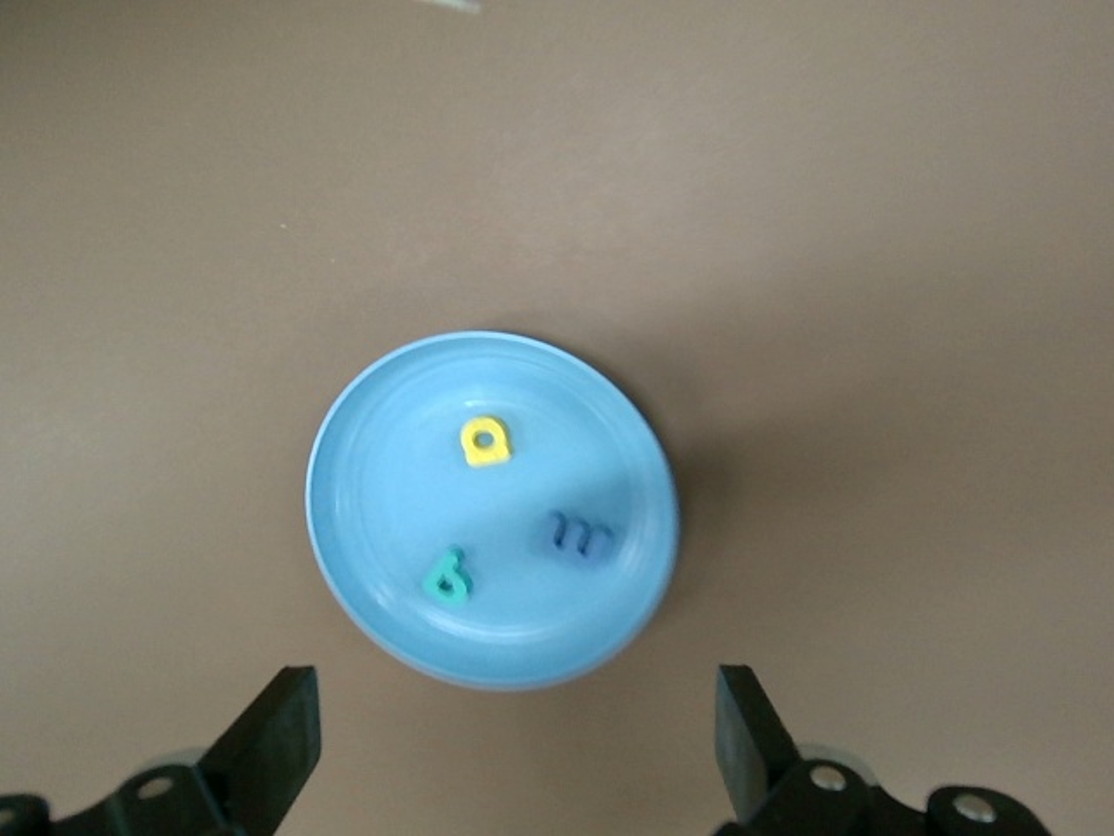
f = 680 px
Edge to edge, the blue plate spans 7.8 inches.
